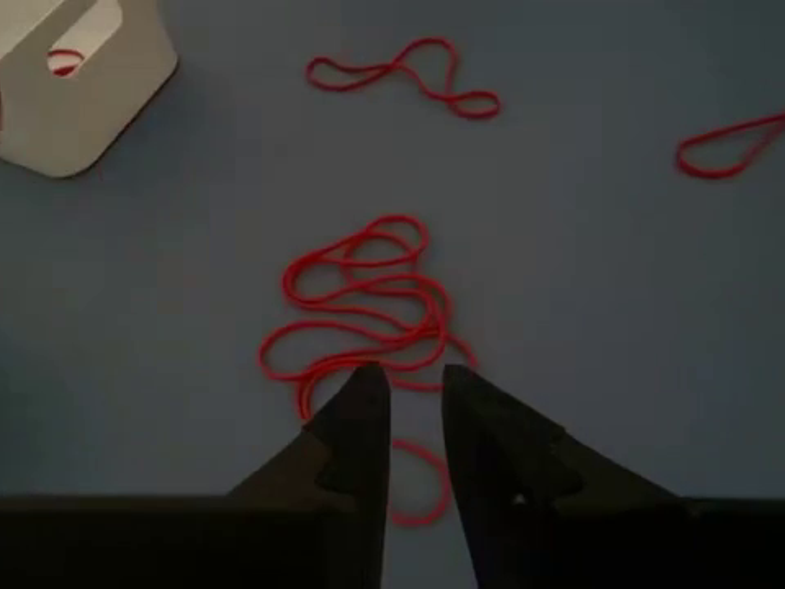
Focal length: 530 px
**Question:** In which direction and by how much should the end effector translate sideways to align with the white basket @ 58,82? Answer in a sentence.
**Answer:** The off-center distance of the white basket @ 58,82 from the gripper centerline is 17.9 cm left.

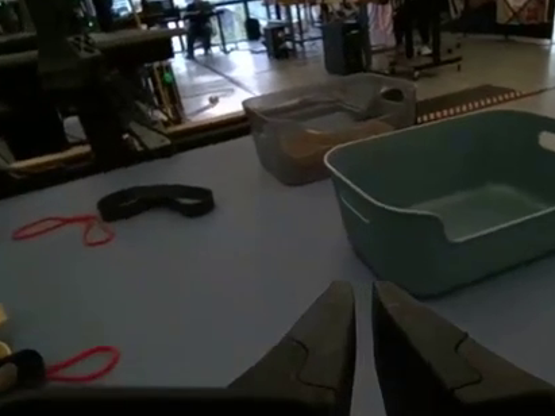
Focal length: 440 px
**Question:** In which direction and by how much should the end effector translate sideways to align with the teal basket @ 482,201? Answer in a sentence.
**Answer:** The off-center distance of the teal basket @ 482,201 from the gripper centerline is 13.9 cm right.

